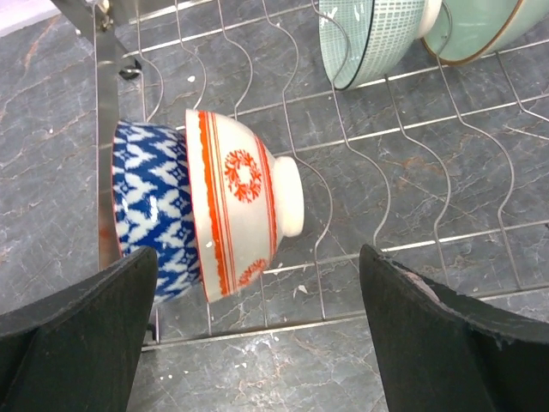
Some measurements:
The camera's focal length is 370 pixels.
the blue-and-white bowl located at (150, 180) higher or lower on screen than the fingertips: higher
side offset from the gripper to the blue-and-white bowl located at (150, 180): left 0.050 meters
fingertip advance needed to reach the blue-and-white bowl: 0.041 meters
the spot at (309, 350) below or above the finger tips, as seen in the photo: below
